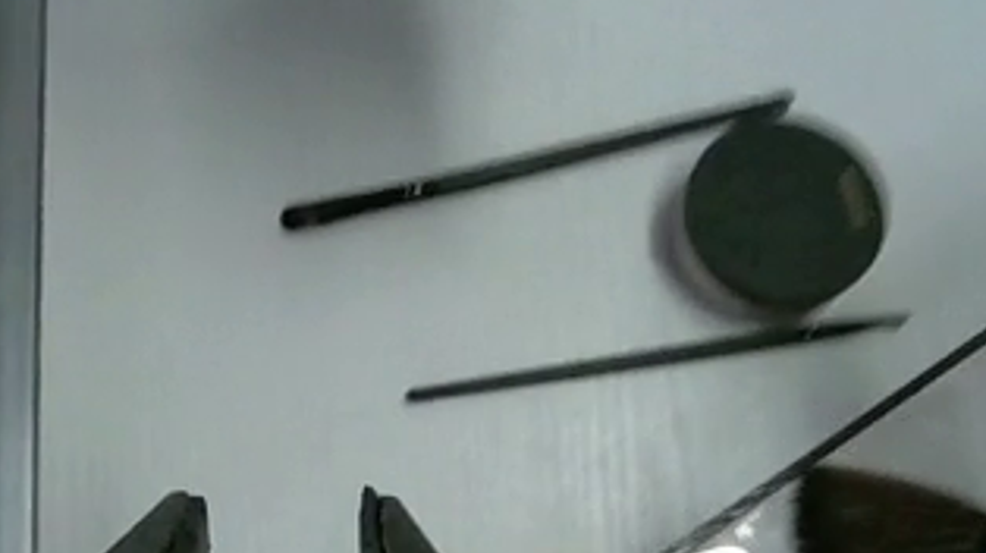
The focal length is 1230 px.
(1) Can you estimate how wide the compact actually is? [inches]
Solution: 2.4
